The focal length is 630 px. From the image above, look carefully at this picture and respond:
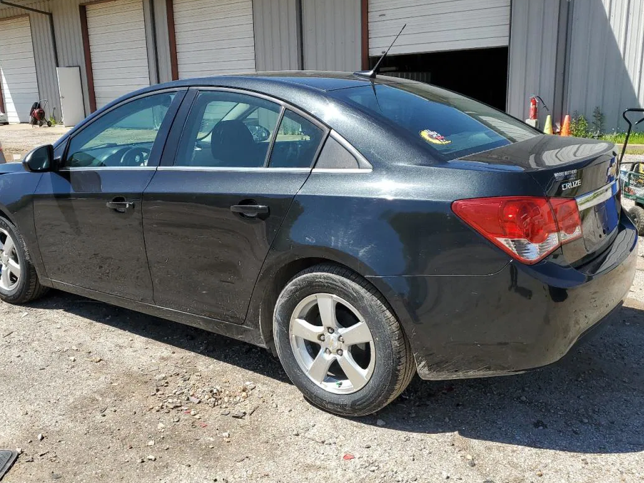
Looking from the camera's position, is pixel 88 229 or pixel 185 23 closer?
pixel 88 229

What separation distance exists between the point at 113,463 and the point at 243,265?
1122 mm

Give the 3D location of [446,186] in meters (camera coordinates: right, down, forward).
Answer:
(0.53, -0.23, 2.71)

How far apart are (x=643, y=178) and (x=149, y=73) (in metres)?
15.4

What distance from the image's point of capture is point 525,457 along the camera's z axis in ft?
9.11

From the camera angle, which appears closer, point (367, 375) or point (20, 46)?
point (367, 375)

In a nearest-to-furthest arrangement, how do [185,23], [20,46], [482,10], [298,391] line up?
[298,391], [482,10], [185,23], [20,46]

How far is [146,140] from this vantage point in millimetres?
3865

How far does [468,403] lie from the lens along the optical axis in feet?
10.6

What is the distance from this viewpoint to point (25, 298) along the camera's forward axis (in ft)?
15.6

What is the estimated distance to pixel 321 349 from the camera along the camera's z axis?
123 inches

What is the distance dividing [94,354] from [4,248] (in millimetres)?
1467

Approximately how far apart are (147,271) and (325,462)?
1.63 meters

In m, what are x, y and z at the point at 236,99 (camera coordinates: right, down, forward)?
(-0.48, -0.79, 3.53)

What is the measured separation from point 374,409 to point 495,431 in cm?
57

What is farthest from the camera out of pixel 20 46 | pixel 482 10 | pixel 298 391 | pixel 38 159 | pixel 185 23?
pixel 20 46

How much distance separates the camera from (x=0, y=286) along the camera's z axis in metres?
4.89

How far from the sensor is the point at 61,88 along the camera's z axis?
2061cm

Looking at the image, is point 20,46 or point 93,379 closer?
point 93,379

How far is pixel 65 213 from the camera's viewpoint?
163 inches

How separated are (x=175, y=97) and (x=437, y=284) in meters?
2.02

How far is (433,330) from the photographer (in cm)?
277

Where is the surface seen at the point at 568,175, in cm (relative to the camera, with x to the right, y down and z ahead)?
(107, -29, 279)
